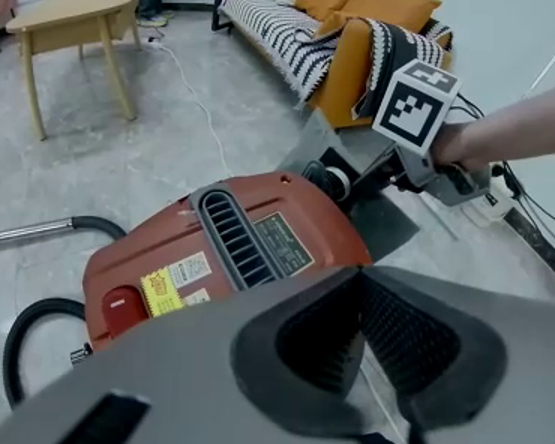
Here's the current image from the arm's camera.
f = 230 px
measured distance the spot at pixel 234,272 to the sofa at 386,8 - 1236 millimeters.
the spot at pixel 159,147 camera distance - 835 millimeters.
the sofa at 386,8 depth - 667 millimeters.
